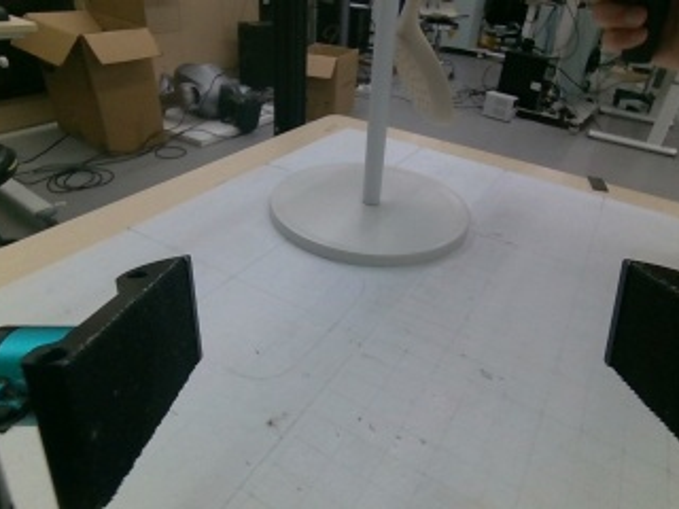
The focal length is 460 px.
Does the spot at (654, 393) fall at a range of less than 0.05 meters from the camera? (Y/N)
N
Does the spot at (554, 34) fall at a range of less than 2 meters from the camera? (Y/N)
N
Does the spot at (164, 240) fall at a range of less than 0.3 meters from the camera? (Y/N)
N
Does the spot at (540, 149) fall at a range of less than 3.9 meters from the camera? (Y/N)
Y
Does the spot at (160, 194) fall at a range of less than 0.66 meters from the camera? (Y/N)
Y
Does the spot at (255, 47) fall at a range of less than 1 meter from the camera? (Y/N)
N
